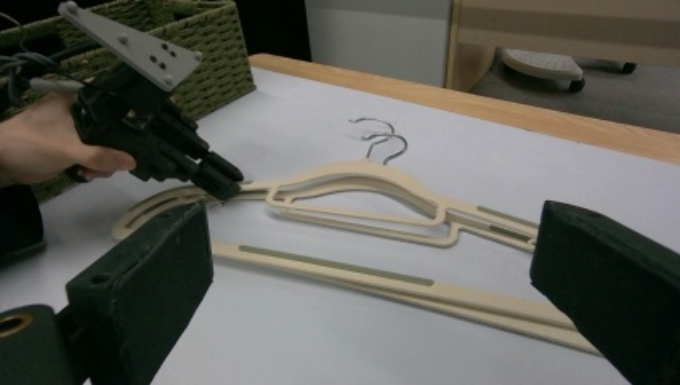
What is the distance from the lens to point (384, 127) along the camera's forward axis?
0.411 metres

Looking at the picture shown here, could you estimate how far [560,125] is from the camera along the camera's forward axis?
41.2 cm

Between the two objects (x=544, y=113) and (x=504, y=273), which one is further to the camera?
(x=544, y=113)

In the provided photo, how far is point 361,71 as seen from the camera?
1.745 meters

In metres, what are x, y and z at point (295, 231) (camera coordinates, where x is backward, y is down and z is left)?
(-0.298, 0.034, 0.037)

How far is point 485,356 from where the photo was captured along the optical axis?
0.204m

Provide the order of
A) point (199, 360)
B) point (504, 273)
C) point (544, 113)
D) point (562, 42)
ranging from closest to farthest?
1. point (199, 360)
2. point (504, 273)
3. point (544, 113)
4. point (562, 42)

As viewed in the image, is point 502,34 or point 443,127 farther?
point 502,34

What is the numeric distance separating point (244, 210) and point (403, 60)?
1444 mm

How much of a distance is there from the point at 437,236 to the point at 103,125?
0.264 metres

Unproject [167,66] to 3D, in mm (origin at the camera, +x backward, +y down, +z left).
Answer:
(-258, -93, 128)

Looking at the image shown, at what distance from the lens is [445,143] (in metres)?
0.373

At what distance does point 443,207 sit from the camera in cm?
30.0

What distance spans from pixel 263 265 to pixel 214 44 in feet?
1.069

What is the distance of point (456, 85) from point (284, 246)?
4.927 ft

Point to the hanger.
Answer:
(353, 182)

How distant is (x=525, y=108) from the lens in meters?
0.452

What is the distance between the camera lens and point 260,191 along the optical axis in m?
0.340

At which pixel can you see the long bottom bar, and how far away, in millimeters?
(337, 273), 257 millimeters
